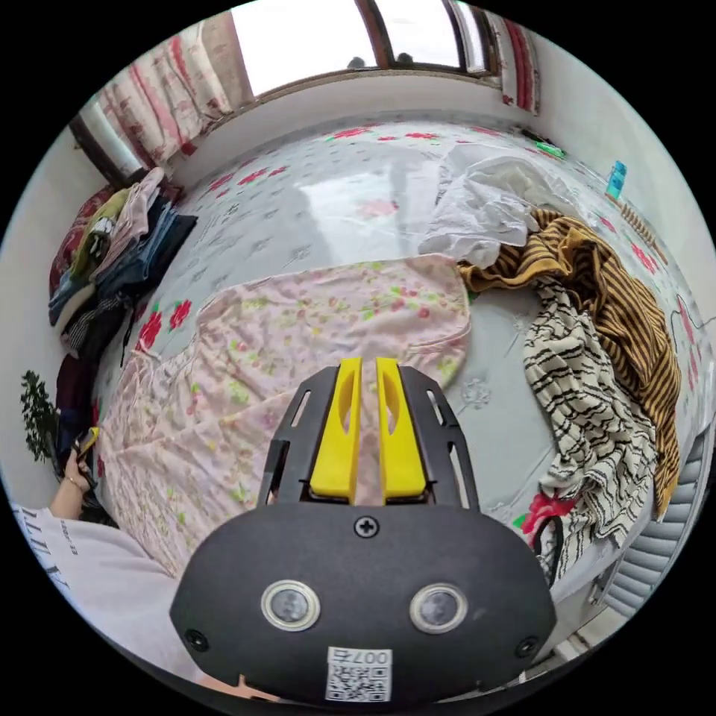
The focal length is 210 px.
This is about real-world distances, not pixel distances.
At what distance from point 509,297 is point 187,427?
65.5 centimetres

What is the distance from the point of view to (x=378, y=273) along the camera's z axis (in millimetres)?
366

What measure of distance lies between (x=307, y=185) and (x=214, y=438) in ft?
2.693

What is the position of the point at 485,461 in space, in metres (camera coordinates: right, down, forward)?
(0.169, 0.128, 0.232)

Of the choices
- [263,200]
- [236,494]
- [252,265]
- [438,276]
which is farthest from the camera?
[263,200]

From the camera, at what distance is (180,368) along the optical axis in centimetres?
38.4

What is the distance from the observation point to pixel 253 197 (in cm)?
65.3

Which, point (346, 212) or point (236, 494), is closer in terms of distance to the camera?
point (236, 494)

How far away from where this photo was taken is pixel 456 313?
1.019ft

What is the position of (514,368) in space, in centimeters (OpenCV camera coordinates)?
(23.4, 0.5, 26.5)

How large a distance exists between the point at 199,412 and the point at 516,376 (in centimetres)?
54.6

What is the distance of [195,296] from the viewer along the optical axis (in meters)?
0.479

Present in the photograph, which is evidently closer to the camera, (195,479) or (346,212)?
(195,479)

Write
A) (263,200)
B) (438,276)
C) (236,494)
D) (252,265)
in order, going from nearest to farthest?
(236,494), (438,276), (252,265), (263,200)

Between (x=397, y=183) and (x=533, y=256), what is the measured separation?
1.518ft

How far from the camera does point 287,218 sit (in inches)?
19.91

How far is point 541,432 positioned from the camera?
0.741 ft

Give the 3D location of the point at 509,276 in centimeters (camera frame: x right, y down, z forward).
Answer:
(26.7, -15.8, 29.7)

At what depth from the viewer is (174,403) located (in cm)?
35.3

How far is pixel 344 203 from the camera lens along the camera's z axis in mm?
477

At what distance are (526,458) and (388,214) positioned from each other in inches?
22.10

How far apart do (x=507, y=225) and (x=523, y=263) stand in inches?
2.95
